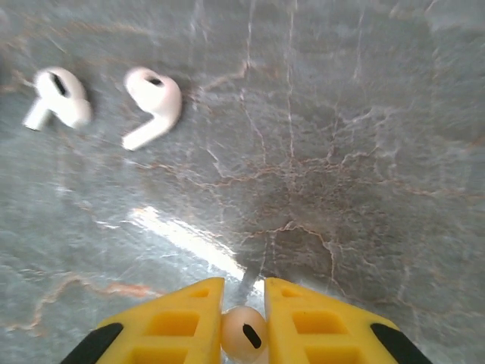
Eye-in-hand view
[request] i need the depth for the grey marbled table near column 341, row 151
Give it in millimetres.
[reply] 100 mm.
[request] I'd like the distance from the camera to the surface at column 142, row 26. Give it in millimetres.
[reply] 113 mm.
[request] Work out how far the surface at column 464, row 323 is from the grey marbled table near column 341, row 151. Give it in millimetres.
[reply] 70 mm.
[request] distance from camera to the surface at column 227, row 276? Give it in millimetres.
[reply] 118 mm.
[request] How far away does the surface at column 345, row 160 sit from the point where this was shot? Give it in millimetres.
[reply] 101 mm.
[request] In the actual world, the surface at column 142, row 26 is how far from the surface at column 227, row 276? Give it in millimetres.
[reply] 103 mm.
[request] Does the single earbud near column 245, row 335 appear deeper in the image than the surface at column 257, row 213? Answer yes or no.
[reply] No.
